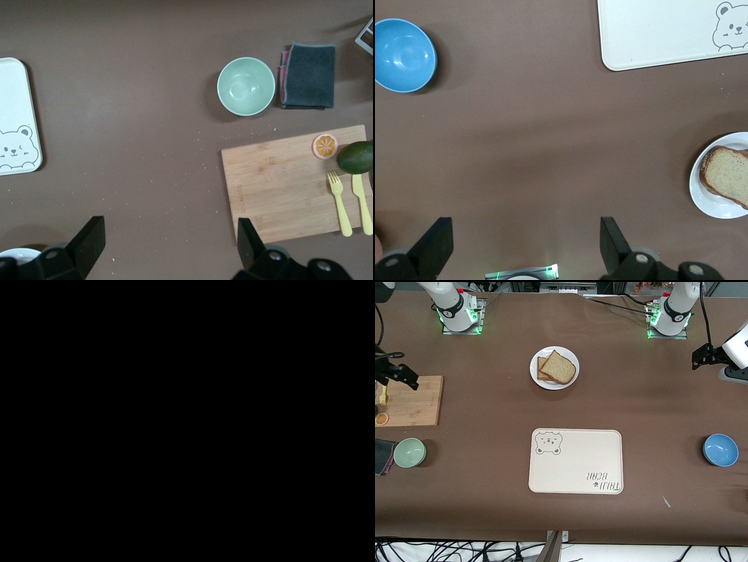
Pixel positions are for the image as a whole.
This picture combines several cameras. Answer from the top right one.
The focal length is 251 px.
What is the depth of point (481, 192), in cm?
59.7
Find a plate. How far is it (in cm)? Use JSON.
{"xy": [716, 205], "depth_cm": 61.2}
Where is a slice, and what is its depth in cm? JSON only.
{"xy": [727, 176], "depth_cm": 55.3}
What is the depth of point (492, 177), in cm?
58.9
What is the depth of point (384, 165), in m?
0.57
